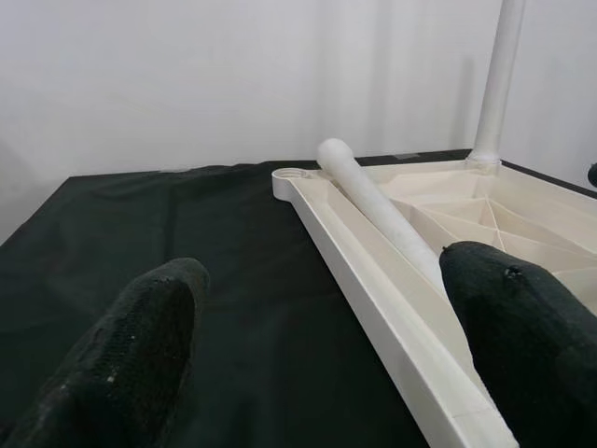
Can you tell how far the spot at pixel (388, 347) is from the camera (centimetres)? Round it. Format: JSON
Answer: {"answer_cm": 24}
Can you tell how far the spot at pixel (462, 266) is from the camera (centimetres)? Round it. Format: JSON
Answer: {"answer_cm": 9}
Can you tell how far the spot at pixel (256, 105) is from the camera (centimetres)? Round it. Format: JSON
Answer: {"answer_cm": 71}
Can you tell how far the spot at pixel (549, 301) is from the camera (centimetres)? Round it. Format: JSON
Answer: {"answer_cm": 7}
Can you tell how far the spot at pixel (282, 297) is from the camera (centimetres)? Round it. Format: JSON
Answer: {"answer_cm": 32}
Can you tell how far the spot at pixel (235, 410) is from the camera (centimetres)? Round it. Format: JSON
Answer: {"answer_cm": 22}
